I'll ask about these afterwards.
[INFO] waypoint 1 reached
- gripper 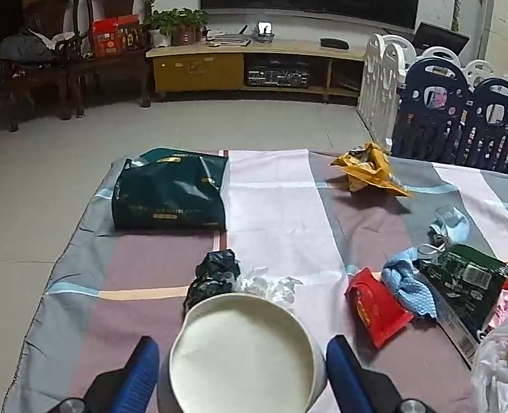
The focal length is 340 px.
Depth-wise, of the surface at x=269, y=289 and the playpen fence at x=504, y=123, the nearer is the surface at x=269, y=289.
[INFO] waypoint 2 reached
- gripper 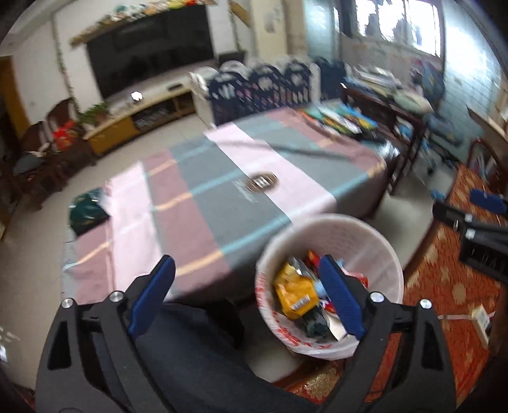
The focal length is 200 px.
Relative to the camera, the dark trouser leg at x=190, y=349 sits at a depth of 203 mm.
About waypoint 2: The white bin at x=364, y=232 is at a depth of 347 mm.
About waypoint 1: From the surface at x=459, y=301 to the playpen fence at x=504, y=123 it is 1642 mm.
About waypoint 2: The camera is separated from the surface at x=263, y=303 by 283 mm.
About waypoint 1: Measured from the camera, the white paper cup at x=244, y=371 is 96 mm away.
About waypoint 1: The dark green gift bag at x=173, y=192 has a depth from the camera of 422 mm.
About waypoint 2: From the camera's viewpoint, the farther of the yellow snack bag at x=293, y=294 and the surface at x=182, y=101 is the surface at x=182, y=101.
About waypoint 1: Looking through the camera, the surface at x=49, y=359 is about 267 mm away.
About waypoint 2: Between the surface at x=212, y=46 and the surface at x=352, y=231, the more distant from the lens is the surface at x=212, y=46.
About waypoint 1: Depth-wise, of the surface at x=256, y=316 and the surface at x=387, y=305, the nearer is the surface at x=256, y=316.
